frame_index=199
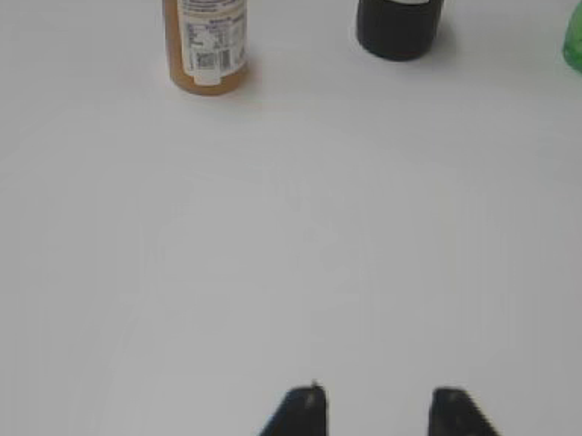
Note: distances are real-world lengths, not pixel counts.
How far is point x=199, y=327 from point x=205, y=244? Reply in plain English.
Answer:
Estimated: 5.3 cm.
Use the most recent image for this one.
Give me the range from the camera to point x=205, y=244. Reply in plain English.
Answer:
I'd estimate 40.7 cm.
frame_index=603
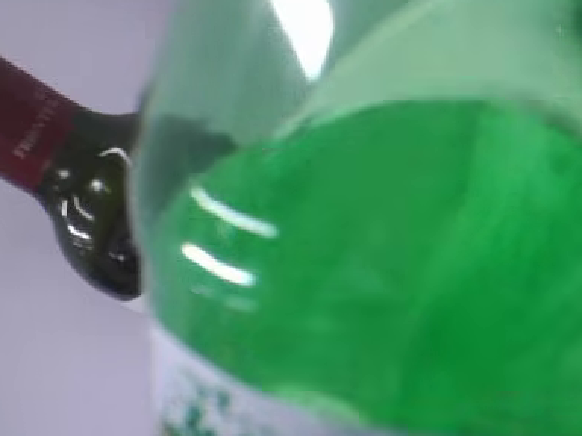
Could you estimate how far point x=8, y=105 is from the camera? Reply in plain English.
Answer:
Estimated at 20.0 cm.
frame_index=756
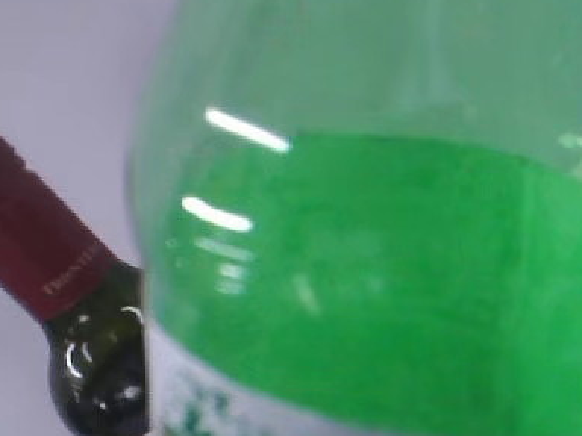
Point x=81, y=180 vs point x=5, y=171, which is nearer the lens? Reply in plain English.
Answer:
Point x=5, y=171 is closer to the camera.
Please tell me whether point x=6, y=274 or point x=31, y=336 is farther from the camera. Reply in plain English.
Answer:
Probably point x=31, y=336.
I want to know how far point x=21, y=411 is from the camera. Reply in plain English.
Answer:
Looks like 39.7 cm.
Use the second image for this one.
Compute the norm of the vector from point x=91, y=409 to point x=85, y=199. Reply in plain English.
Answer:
About 26.0 cm apart.
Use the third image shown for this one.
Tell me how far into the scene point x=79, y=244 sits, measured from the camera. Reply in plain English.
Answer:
It's about 21.2 cm away.
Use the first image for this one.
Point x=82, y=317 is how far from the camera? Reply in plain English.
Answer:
Looks like 37.3 cm.
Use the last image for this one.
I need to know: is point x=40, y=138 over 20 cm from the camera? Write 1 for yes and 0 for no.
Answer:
1
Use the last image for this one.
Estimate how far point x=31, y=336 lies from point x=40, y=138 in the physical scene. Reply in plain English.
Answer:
About 10.0 cm apart.
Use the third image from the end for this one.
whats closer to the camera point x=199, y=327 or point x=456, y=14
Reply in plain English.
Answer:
That would be point x=199, y=327.
